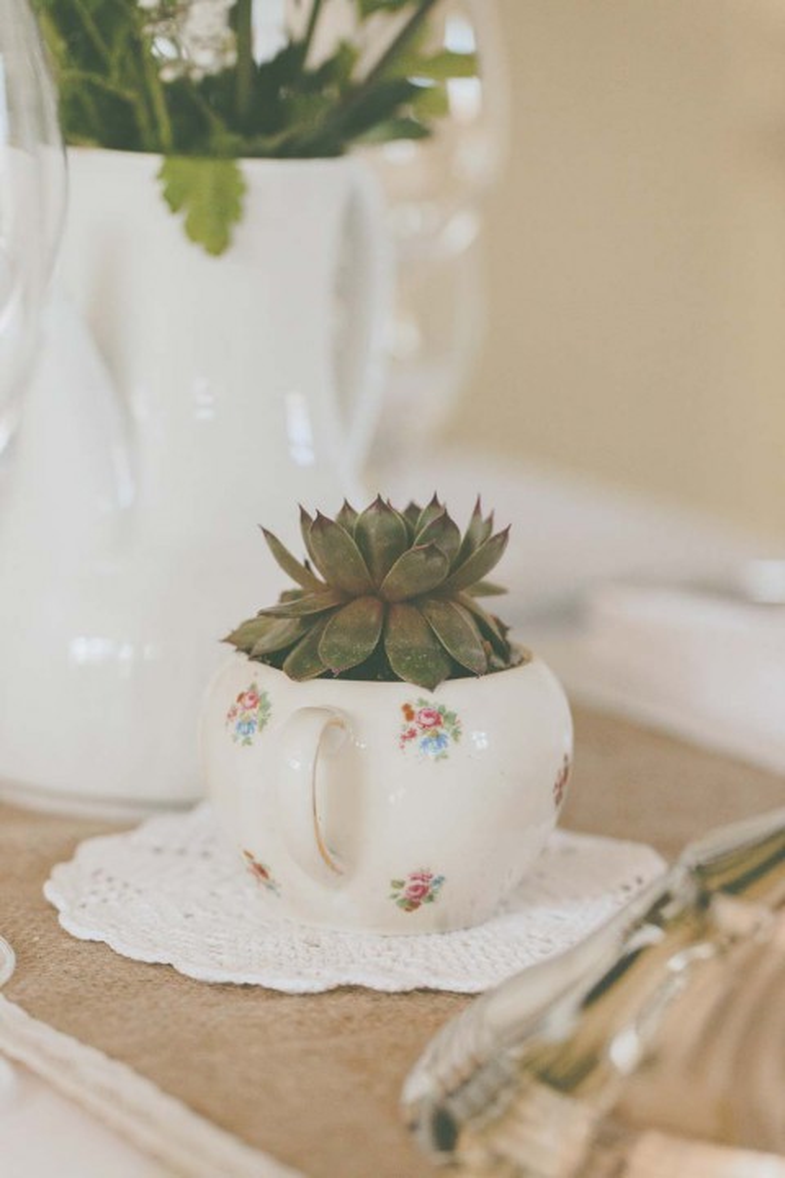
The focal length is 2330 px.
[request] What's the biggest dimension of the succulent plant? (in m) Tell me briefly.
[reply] Around 0.071m long.
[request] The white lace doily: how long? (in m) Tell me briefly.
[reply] Roughly 0.152m.
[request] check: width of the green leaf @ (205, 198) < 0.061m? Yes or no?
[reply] Yes
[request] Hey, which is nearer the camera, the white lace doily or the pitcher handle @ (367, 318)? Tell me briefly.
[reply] The white lace doily is nearer the lens.
